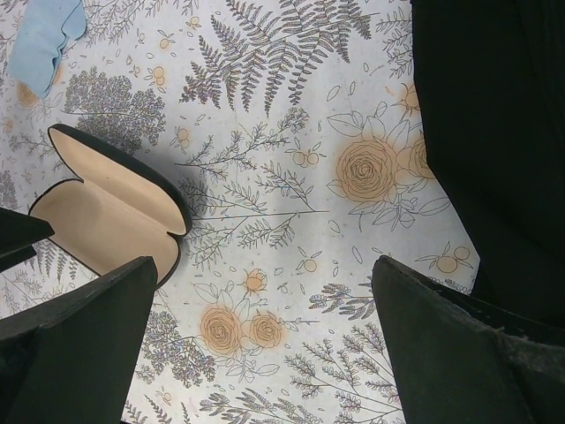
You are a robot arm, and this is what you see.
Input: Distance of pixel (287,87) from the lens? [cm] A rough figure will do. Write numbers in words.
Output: twenty-eight centimetres
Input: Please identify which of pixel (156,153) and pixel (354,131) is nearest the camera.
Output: pixel (354,131)
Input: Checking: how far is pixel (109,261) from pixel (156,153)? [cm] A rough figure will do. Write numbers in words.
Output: ten centimetres
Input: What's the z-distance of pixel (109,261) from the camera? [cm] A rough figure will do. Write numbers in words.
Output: thirty-one centimetres
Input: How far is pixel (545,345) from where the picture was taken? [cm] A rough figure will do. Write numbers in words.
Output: six centimetres
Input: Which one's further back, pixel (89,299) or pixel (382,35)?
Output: pixel (382,35)
